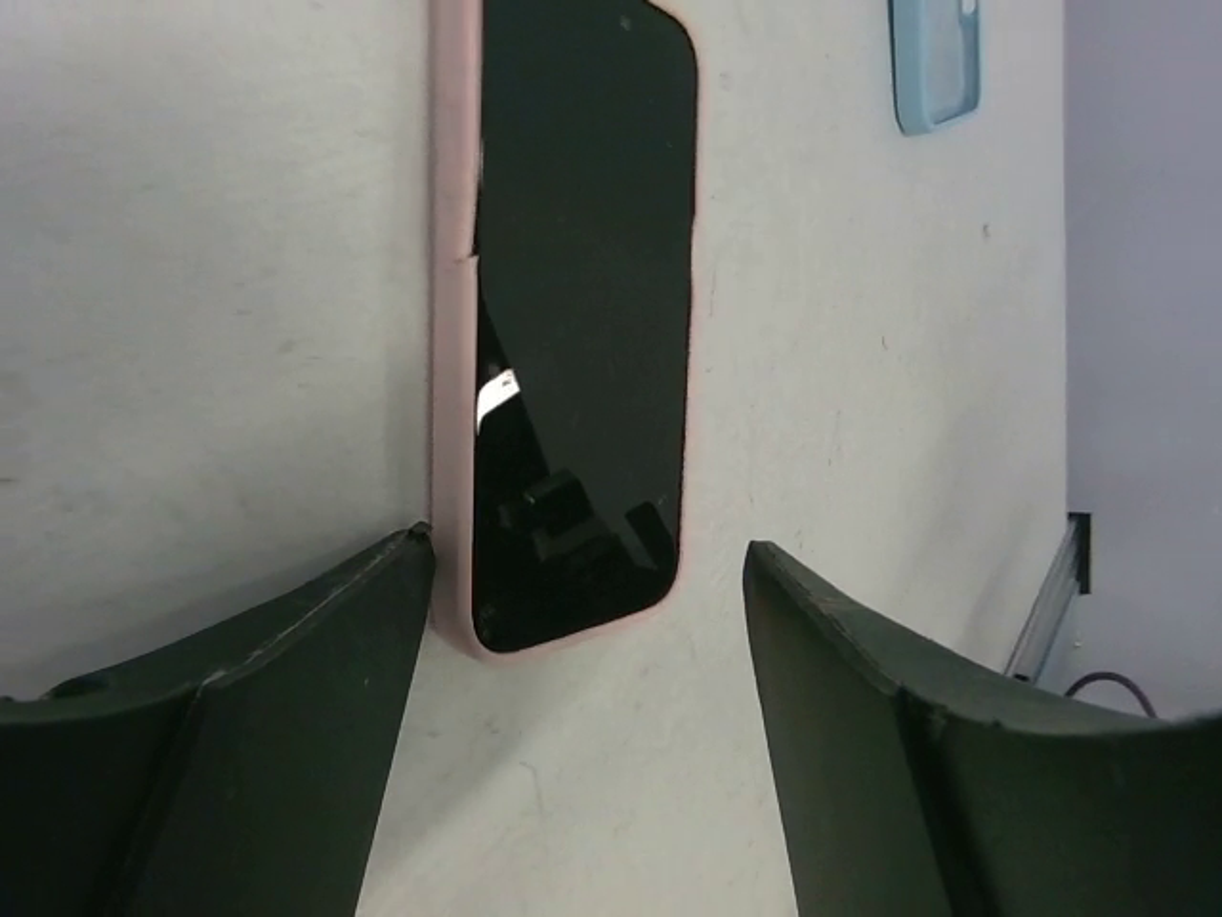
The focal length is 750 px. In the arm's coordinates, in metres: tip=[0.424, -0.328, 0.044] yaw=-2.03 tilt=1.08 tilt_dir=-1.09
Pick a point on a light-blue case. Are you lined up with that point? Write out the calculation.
Light-blue case: pixel (936, 33)
Spot straight below the gripper: (527, 542)
Gap right in the image ≈ 0.236 m
Gap up in the image ≈ 0.188 m
Image right, in the arm's axes = (cos(yaw), sin(yaw)) = (cos(-2.03), sin(-2.03)) = (-0.443, -0.896)
Image up, in the arm's axes = (-sin(yaw), cos(yaw)) = (0.896, -0.443)
Move = gap right * image right + gap up * image up = 0.236 * (-0.443, -0.896) + 0.188 * (0.896, -0.443) = (0.064, -0.295) m
Goal = tip + move = (0.424, -0.328) + (0.064, -0.295) = (0.488, -0.623) m
Length of the move = sqrt(0.064^2 + (-0.295)^2) = 0.302 m
Lined up (within 0.02 m)? 0.302 >= 0.02, so no
